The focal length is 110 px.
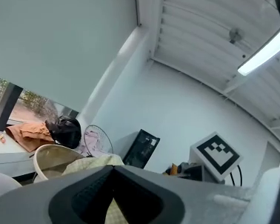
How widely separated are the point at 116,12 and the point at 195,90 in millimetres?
2338

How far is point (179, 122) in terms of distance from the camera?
8.121 feet

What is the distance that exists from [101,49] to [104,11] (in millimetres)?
438

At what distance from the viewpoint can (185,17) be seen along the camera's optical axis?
61.32 inches

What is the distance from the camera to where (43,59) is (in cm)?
55.9

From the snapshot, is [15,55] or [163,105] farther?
[163,105]

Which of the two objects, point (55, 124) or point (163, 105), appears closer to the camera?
point (55, 124)

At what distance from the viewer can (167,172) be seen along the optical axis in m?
2.226

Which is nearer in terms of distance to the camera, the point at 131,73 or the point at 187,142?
the point at 131,73

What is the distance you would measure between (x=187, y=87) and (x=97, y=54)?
7.249 ft

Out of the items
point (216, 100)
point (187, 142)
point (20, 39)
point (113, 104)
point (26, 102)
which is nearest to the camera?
point (20, 39)

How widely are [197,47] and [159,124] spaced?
70.18 inches

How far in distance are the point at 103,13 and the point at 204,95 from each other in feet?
8.701

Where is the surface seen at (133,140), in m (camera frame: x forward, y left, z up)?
(2.356, 0.138, -0.610)

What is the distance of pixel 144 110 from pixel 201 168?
2.355 m

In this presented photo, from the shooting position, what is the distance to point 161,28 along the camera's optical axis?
1988 millimetres

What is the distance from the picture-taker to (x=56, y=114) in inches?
49.01

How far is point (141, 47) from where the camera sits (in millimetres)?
1821

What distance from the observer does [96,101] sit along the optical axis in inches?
56.86

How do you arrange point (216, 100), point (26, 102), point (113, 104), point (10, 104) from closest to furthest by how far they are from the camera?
point (10, 104) < point (26, 102) < point (113, 104) < point (216, 100)

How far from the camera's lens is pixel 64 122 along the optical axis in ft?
3.318

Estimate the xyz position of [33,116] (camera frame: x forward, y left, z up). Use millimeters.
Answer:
(901, 1183, -53)

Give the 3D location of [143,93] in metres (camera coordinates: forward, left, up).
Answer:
(2.574, -0.100, 0.433)
